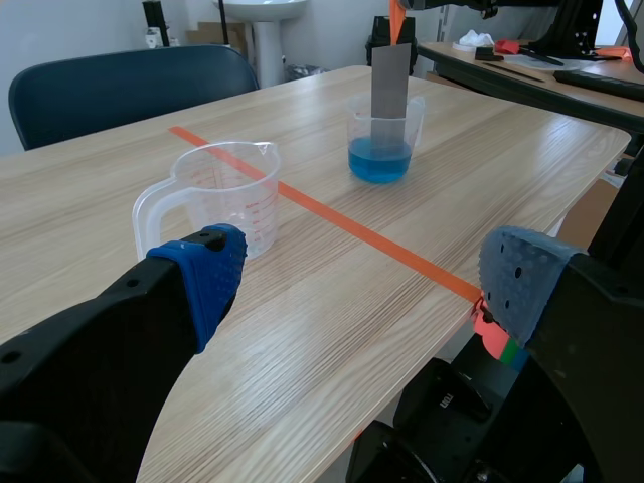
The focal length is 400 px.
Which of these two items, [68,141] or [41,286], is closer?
[41,286]

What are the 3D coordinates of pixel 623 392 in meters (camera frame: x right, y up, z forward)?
(0.057, -0.028, 0.075)

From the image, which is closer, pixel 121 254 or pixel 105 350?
pixel 105 350

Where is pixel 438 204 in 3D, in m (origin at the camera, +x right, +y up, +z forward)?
(0.131, 0.051, 0.461)

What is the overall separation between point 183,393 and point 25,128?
588 mm

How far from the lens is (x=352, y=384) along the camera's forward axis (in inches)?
10.67

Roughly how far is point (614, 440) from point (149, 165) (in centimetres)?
55.9

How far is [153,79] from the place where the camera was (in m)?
0.735

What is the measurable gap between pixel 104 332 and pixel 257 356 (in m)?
0.225

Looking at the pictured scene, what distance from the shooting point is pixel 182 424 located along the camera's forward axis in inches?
9.72

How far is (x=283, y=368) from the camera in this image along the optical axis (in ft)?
0.920

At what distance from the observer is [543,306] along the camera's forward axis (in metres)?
0.096

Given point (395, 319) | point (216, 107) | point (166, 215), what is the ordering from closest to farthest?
point (395, 319) → point (166, 215) → point (216, 107)

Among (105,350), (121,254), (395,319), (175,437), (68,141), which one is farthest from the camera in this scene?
(68,141)

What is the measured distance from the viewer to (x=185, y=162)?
1.170 feet

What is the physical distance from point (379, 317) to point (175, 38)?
247.5 cm

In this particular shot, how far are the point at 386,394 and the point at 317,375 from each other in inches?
1.93

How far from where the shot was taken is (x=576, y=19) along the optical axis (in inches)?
40.63

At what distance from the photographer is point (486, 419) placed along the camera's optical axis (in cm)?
49.1

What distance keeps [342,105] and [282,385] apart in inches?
23.34

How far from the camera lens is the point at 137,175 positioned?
50.5 cm

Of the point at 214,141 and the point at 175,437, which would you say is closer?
the point at 175,437

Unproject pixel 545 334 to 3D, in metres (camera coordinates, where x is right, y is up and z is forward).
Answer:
(0.054, -0.021, 0.096)
